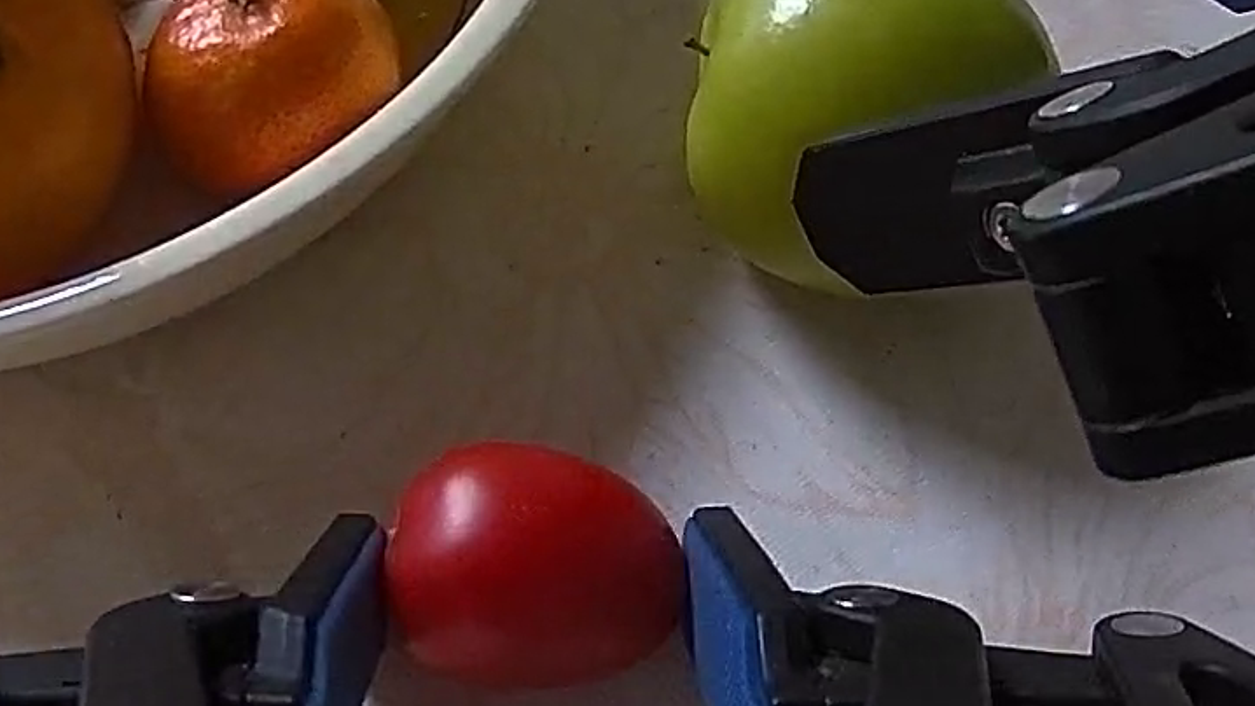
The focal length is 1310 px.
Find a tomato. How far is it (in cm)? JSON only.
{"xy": [533, 565], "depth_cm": 13.6}
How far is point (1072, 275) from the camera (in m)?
0.08
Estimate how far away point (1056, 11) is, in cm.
23.1
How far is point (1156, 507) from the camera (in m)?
0.17
